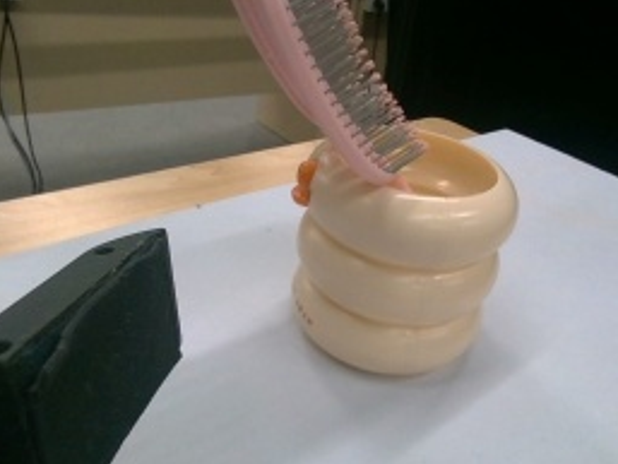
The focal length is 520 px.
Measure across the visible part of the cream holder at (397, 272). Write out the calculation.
Actual span: about 12.5 cm
Opposite edges: (369, 368), (431, 133)
Span in the image = sqrt((431 - 369)^2 + (368 - 133)^2) = 243 px
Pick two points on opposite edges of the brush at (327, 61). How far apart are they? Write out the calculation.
Actual span: about 3.1 cm
Opposite edges: (282, 85), (361, 45)
Span in the image = sqrt((361 - 282)^2 + (85 - 45)^2) = 89 px
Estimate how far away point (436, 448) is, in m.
0.231
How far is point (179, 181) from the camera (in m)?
0.436
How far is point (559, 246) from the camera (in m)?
0.401
